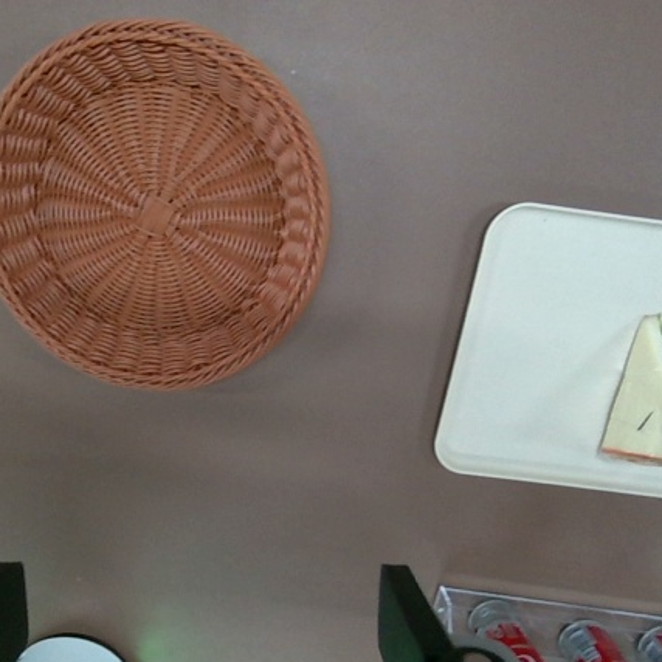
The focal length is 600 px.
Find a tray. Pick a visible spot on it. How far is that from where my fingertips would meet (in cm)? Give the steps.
Where the fingertips would meet: at (207, 572), depth ≈ 16.3 cm
Tray: at (566, 286), depth ≈ 55.0 cm
Ahead = object depth - fingertip depth = 55.0 - 16.3 = 38.7 cm
Right of the fingertips ≈ 30.1 cm
Down from the fingertips ≈ -13.9 cm
Straight-line distance = sqrt(ahead^2 + right^2 + down^2) = sqrt(38.7^2 + 30.1^2 + (-13.9)^2) = 51.0 cm
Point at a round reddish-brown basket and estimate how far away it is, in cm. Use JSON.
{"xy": [149, 182], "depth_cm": 52.0}
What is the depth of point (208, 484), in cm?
63.2
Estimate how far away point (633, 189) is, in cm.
52.2
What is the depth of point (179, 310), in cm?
55.6
